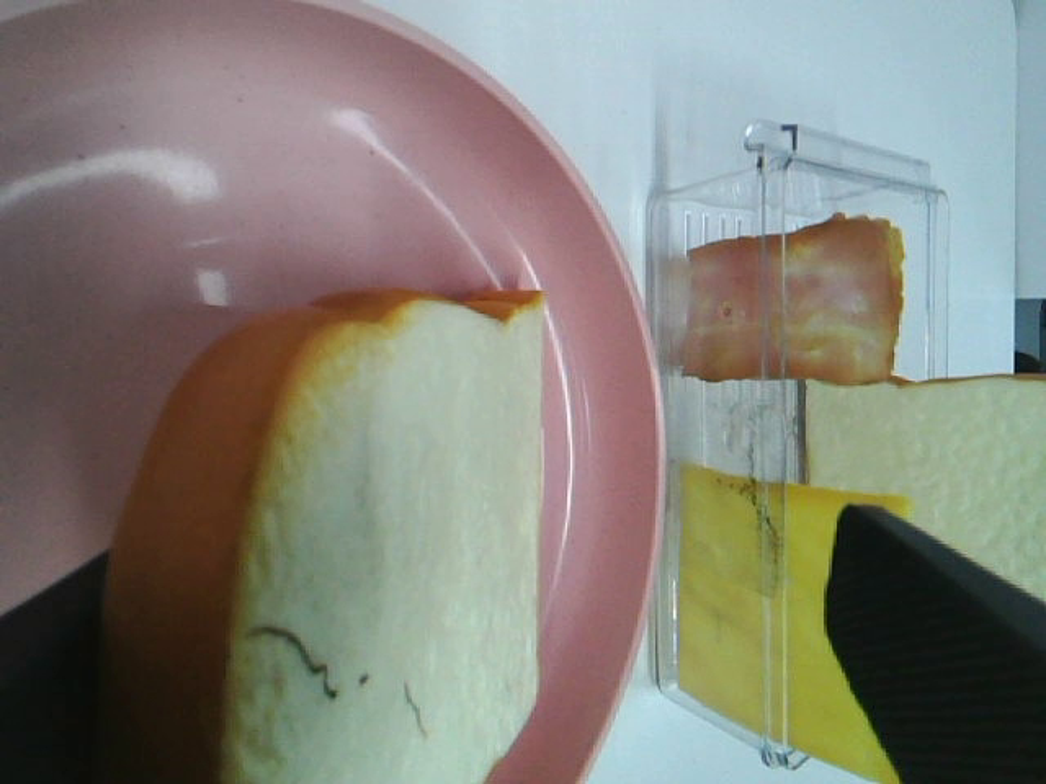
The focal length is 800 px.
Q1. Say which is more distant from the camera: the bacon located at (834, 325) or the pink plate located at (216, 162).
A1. The bacon.

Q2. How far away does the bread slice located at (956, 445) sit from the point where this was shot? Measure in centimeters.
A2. 30.2 cm.

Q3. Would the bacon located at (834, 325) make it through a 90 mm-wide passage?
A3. Yes.

